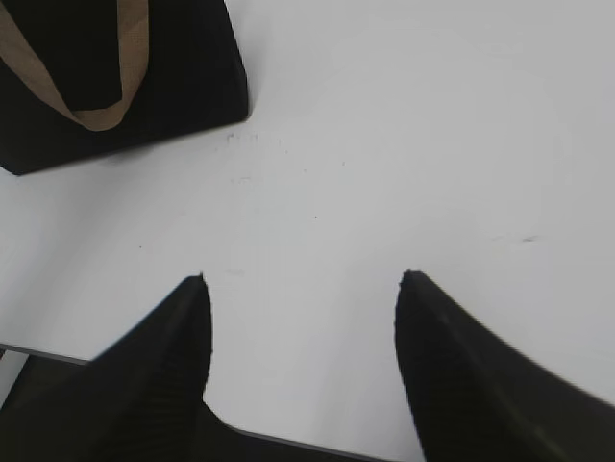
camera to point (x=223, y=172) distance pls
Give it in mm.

448 millimeters

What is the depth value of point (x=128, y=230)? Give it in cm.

41.4 centimeters

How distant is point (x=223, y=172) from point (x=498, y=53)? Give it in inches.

13.1 inches

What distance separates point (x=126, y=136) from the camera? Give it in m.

0.451 meters

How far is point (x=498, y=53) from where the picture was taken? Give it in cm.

52.9 centimeters

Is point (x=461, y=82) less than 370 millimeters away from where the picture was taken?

No

